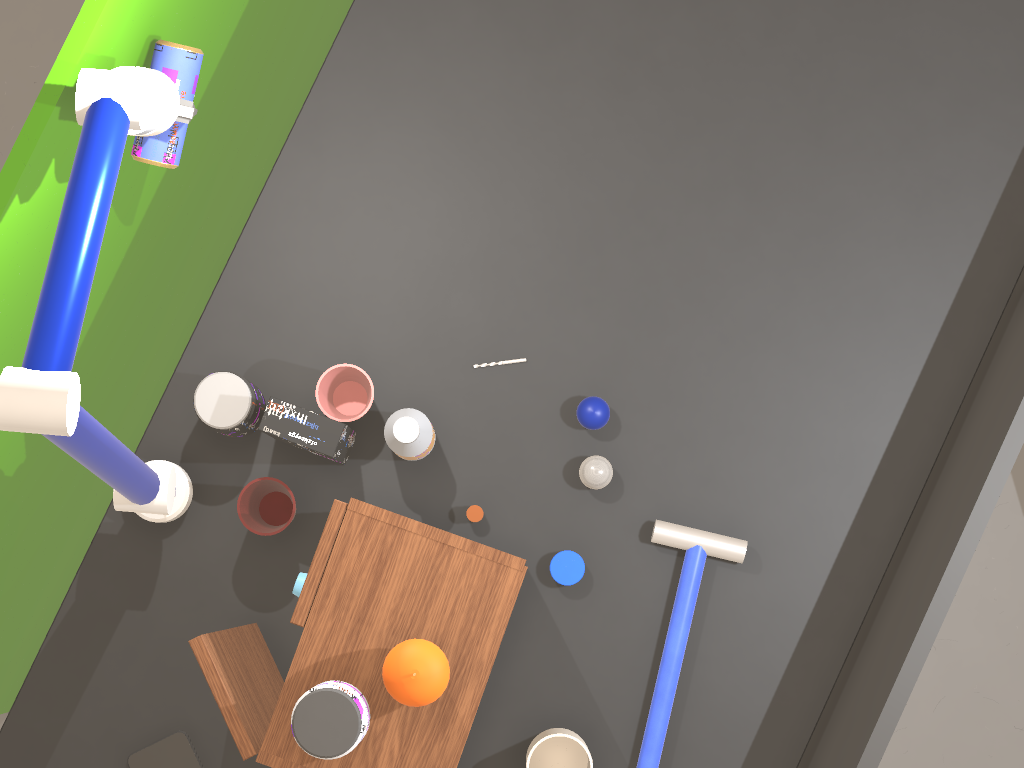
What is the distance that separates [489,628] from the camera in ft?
6.87

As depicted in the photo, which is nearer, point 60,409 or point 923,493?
point 60,409

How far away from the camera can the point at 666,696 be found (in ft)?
8.25

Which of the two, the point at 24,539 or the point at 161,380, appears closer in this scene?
the point at 24,539

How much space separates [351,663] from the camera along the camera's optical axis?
2090mm

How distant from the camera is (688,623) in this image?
2526 mm

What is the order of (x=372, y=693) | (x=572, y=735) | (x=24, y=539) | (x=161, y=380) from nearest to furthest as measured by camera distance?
(x=372, y=693) → (x=572, y=735) → (x=24, y=539) → (x=161, y=380)

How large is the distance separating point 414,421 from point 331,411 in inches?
5.57

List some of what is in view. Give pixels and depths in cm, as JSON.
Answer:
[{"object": "hammer", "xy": [680, 622], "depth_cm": 252.2}]

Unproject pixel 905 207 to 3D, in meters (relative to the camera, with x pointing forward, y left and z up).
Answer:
(2.589, -0.472, 0.212)

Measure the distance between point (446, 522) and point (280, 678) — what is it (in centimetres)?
26.6

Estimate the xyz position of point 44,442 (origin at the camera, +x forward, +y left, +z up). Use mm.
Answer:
(2743, 593, -74)

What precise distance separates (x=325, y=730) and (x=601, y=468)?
64.2 centimetres

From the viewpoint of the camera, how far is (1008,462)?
7.514 ft

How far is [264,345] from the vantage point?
101.40 inches

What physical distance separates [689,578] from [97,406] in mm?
901

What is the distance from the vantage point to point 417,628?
209.3 cm

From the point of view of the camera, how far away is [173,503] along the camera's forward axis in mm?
2460
